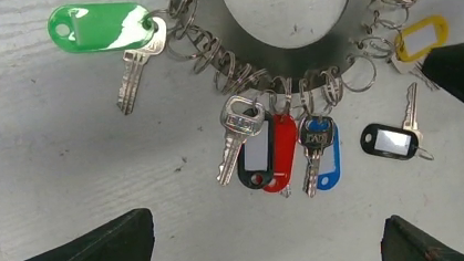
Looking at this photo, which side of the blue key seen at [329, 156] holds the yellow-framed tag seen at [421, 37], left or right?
right
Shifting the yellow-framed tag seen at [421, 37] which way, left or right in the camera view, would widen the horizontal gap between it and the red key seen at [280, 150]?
right
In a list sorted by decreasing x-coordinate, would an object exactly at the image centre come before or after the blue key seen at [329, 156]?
after
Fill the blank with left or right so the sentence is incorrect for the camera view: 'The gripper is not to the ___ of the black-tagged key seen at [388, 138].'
left
